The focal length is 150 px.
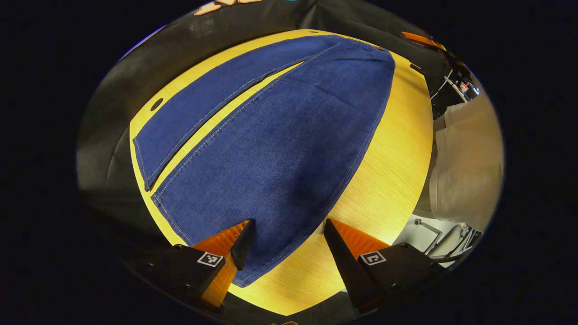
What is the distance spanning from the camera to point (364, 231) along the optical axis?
129mm

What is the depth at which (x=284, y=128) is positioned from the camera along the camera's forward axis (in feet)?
0.550

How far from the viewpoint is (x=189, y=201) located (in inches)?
5.64

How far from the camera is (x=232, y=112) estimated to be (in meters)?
0.186

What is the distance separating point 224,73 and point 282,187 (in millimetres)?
299

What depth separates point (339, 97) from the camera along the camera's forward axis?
0.593ft

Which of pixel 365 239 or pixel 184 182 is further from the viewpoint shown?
pixel 184 182

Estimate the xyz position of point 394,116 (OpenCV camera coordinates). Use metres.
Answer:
(0.165, -0.088, 0.170)

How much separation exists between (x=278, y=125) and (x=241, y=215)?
124 millimetres

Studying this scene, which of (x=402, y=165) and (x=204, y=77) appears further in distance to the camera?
(x=204, y=77)

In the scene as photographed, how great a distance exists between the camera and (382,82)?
19.2 cm

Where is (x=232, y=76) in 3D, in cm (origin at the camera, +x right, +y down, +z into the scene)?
(-11.3, -20.2, 22.2)

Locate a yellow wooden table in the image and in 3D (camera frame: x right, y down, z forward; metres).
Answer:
[388,180], at (0.120, 0.021, 0.144)

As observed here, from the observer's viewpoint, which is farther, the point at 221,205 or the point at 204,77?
the point at 204,77

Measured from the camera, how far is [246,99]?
0.193 metres

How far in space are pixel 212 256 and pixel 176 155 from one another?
7.24 inches

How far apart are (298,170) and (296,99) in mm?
115

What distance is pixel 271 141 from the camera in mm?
163
